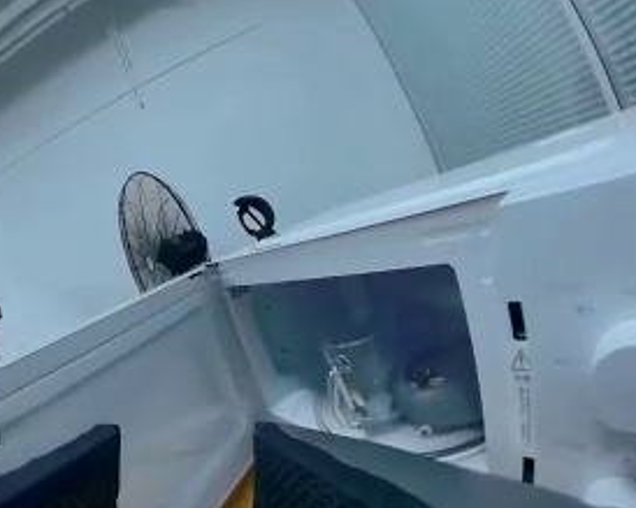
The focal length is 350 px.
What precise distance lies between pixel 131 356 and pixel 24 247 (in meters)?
2.453

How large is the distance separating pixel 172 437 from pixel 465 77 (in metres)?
1.414

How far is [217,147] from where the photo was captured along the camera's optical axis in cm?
190.6

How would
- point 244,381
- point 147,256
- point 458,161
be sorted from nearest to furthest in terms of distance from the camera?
point 244,381 < point 147,256 < point 458,161

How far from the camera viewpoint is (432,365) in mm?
433

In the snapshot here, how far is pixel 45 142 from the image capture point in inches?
72.12

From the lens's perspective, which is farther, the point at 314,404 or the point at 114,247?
the point at 114,247

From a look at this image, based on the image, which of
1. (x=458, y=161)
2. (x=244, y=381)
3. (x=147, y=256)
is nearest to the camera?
(x=244, y=381)

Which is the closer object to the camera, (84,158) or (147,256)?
(147,256)

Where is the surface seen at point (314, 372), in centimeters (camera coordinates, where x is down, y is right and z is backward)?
(16.8, 0.1, -50.2)

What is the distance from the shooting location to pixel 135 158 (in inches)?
74.51

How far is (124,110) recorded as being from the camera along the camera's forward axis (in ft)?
6.117

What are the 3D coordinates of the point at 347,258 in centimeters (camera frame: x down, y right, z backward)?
(0.3, 2.1, -26.6)

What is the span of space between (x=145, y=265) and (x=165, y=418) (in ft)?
3.951

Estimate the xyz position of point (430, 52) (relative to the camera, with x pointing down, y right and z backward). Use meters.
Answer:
(-0.780, 0.490, -1.357)

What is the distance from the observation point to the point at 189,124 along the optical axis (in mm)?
1892

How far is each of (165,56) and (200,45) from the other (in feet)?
0.768

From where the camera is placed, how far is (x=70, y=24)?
5.794ft

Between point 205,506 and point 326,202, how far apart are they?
170.8cm

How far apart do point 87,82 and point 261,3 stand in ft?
4.092

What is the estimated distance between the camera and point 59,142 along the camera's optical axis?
184.5cm

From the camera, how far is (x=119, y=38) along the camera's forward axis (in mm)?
1818

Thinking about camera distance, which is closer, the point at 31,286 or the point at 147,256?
the point at 147,256
